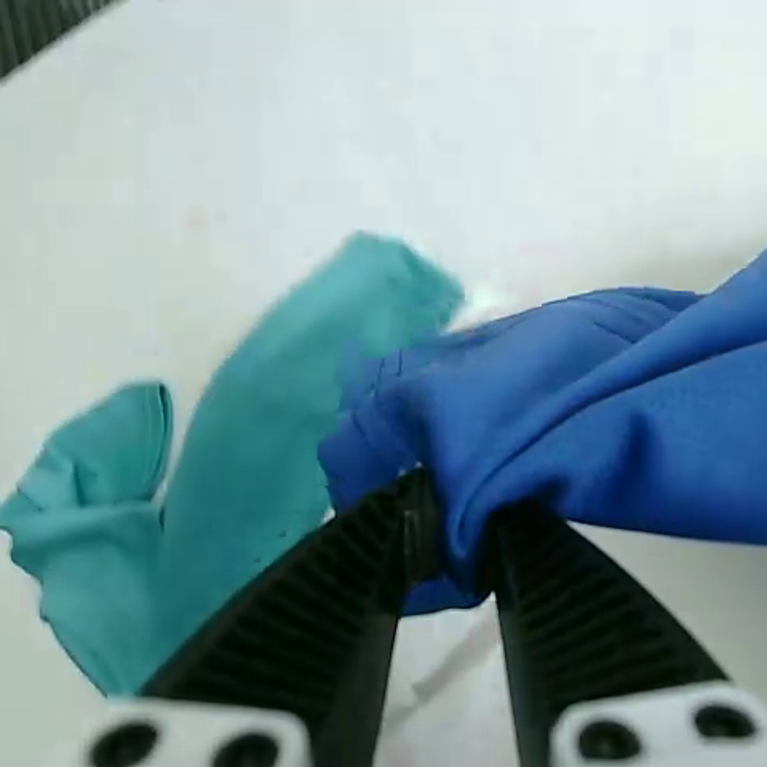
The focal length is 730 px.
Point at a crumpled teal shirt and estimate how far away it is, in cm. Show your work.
Pixel: (219, 496)
Edges: (39, 611), (426, 259)
Span in the image = sqrt((426 - 39)**2 + (611 - 259)**2) = 523 px
True span ~ 26.0 cm
Distance from the camera = focal length * true span / span in the image = 730 * 26.0 / 523 = 36.3 cm
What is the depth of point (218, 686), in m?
0.081
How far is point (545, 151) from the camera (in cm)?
31.8
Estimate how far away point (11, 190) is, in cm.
40.1
